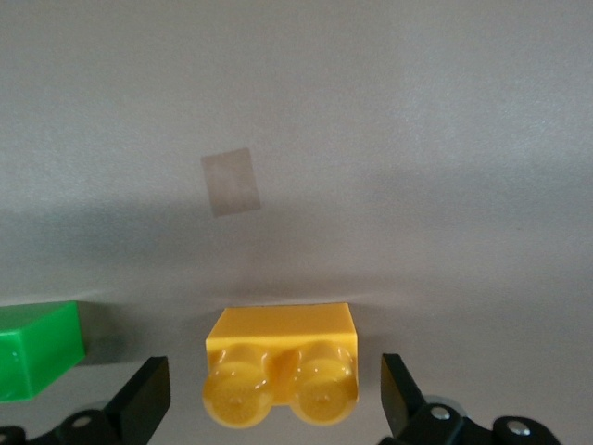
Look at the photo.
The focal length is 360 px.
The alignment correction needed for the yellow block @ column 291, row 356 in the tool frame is 0.7 cm to the right and 1.1 cm up.
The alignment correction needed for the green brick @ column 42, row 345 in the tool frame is 10.2 cm to the left and 1.1 cm up.
